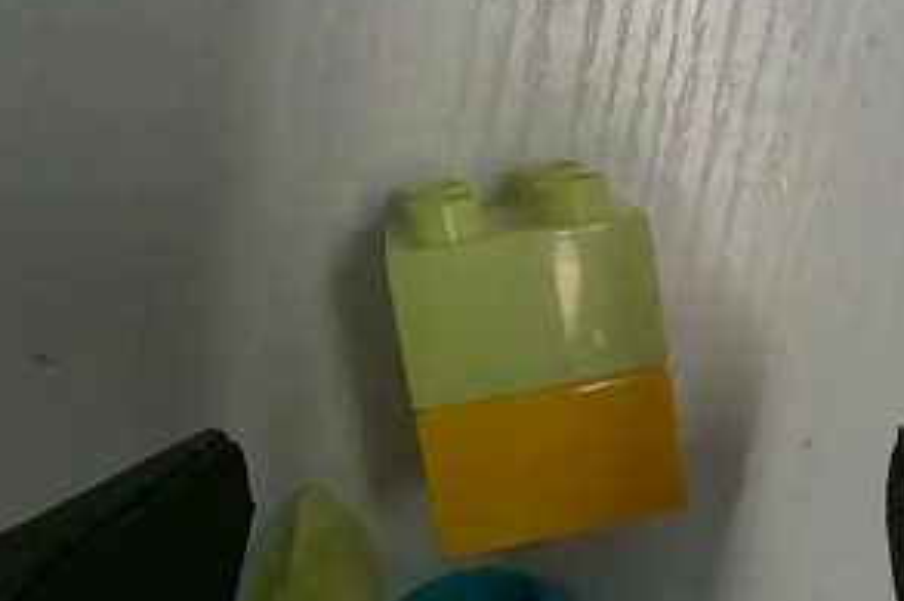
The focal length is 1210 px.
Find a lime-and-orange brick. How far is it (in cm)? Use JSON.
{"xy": [529, 291], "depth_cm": 14.3}
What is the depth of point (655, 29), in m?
0.170
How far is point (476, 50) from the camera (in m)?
0.166
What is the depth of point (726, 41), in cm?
17.2
